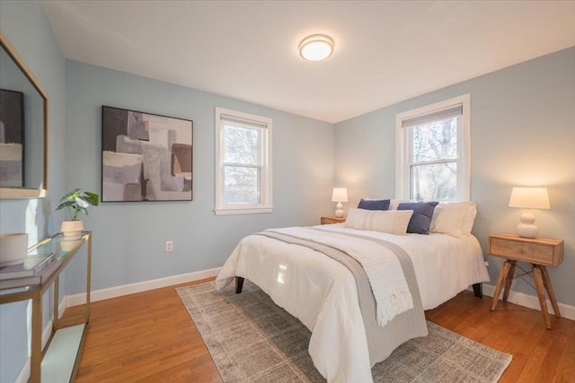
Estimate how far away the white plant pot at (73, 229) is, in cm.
189.0
